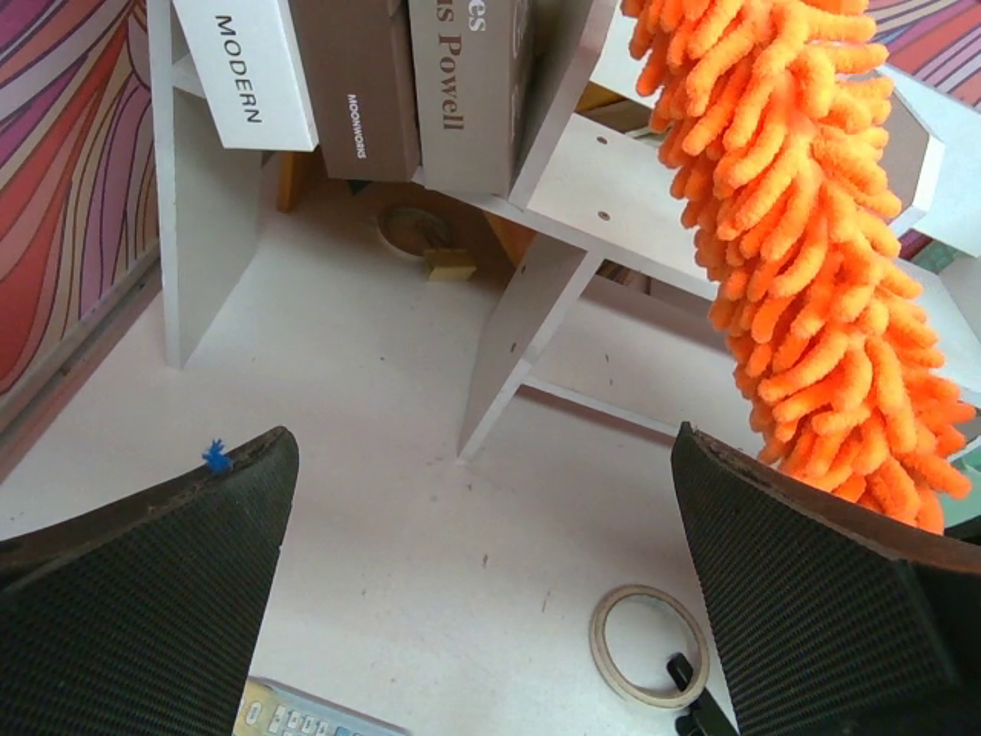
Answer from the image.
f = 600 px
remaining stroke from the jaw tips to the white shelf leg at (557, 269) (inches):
8.9
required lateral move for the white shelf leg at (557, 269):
right
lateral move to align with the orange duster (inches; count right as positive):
3.3
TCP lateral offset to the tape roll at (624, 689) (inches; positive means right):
3.8
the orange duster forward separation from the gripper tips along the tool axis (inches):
3.4
